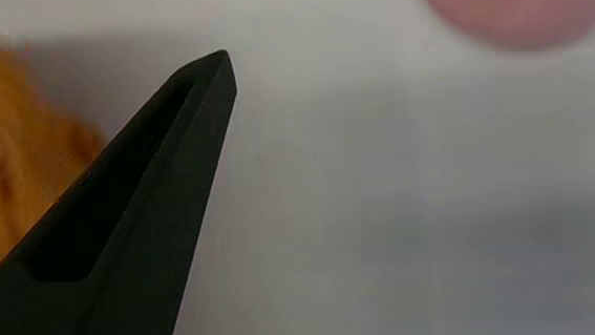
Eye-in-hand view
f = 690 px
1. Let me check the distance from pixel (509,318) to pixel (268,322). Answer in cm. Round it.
About 9 centimeters.
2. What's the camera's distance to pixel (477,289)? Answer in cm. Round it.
26 centimeters.
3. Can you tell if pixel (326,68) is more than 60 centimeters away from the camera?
No.
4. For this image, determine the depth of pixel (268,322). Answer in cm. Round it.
The depth is 27 centimeters.
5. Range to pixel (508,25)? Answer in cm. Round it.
Pixel (508,25) sits about 24 centimeters away.
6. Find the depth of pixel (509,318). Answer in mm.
Roughly 262 millimeters from the viewpoint.
